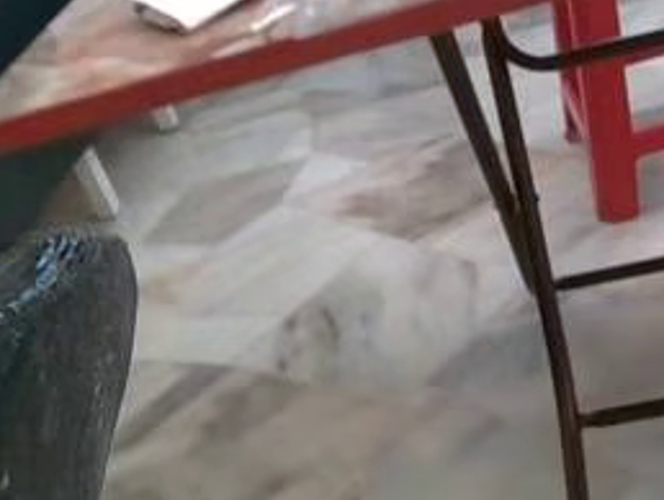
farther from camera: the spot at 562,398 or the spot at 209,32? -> spot at 562,398
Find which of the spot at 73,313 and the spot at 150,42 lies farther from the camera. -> spot at 150,42
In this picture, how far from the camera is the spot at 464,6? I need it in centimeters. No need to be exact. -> 48
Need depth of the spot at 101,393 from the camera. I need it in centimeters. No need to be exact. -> 10
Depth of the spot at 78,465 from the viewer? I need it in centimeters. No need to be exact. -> 9
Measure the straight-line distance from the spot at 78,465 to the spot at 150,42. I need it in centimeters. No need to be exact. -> 51
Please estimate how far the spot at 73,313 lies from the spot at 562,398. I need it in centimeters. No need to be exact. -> 98
